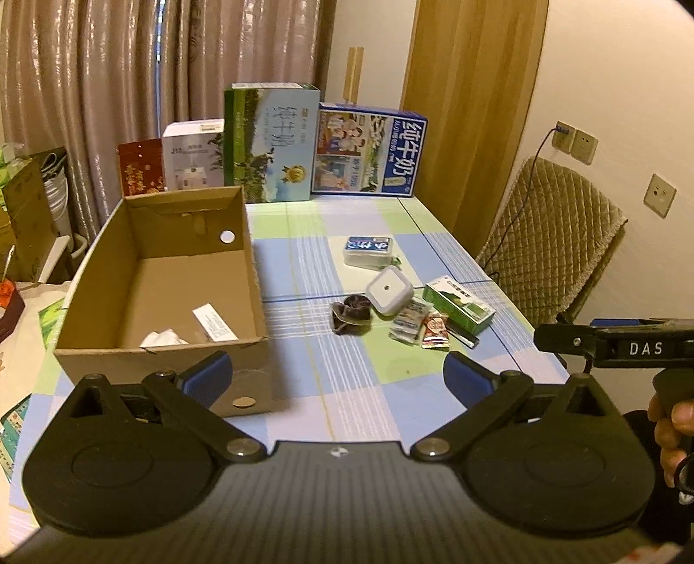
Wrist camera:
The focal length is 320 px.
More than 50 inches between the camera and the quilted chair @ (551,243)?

no

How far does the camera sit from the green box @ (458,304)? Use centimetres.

49.1 centimetres or so.

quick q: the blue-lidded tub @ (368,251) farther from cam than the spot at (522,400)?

yes

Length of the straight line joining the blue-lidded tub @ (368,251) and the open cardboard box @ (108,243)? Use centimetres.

Roughly 42.6 centimetres in a straight line.

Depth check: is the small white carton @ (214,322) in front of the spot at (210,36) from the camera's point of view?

yes

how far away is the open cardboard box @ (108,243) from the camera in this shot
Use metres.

Estimated at 0.379 metres.

